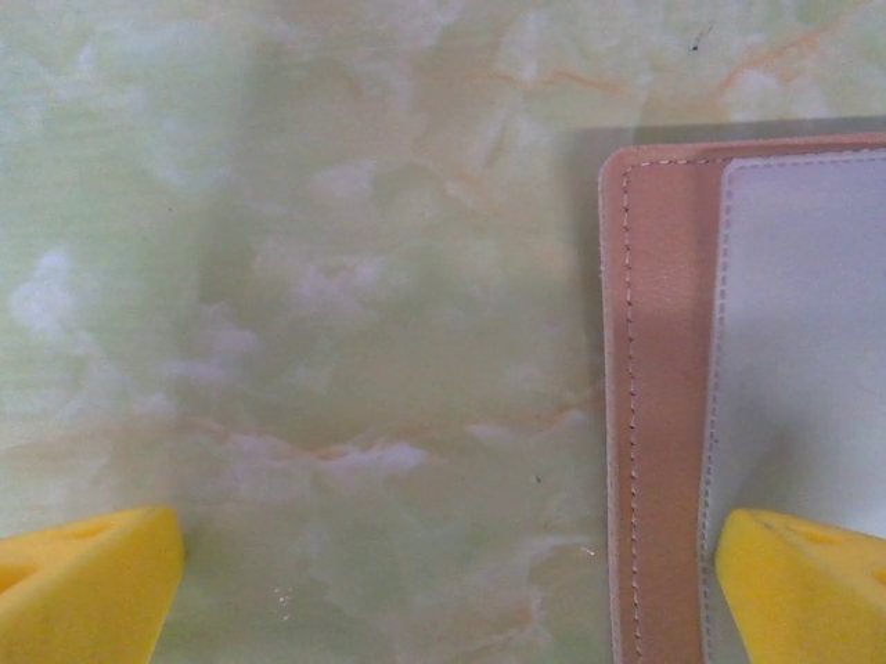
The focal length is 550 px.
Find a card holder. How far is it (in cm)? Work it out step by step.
Location: (674, 483)
Opposite edges: (607, 399), (875, 399)
Apparent span = 875 - 607 = 268 px
Actual span ≈ 4.5 cm
Depth = focal length × actual span / apparent span = 550 × 4.5 / 268 = 9.2 cm
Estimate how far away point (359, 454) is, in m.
0.095
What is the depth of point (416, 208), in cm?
9.4
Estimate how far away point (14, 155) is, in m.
0.092
